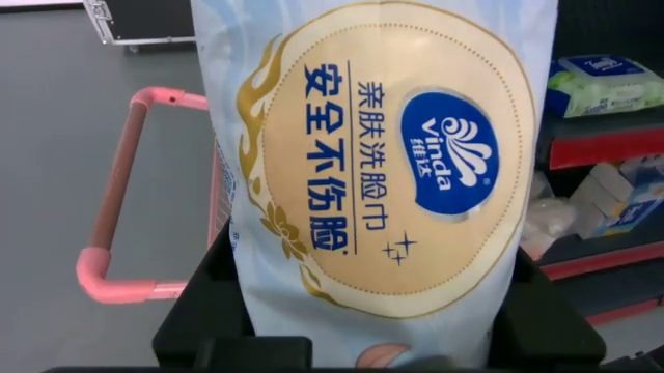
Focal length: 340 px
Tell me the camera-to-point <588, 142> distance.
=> roughly 44.5 cm
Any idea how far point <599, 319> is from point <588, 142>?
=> roughly 94.4 cm
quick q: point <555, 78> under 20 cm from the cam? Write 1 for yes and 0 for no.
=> 0
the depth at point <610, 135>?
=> roughly 44.8 cm
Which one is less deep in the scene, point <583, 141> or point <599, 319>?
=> point <583, 141>
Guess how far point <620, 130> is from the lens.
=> roughly 45.1 cm
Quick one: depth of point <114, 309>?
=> roughly 124.2 cm
